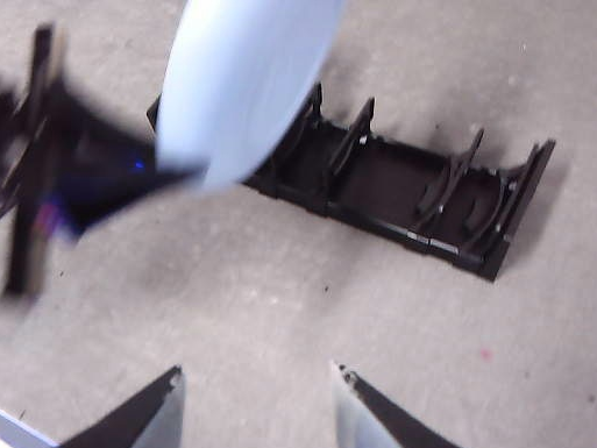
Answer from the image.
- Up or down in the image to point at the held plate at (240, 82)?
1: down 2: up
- 2
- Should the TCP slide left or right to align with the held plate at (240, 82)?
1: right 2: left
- 2
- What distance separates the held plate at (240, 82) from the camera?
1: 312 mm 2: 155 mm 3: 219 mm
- 1
